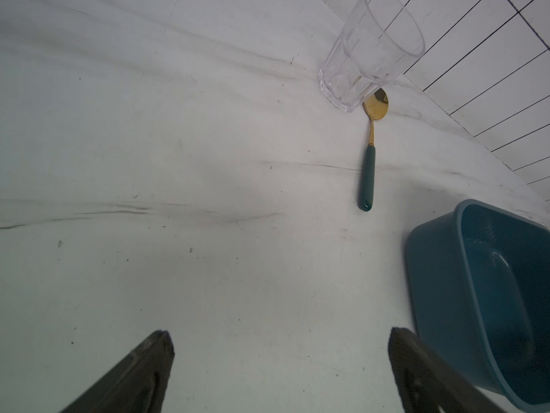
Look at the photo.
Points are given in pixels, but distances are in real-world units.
How long would a straight line from the spot at pixel <417, 225> to the spot at pixel <102, 17> be? about 37.1 centimetres
Distance from the spot at pixel <124, 114> to the spot at pixel <226, 159>? about 8.1 centimetres
distance from camera to the spot at pixel <102, 17>? about 18.9 centimetres
camera to the spot at pixel <124, 114> distance pls about 17.3 centimetres
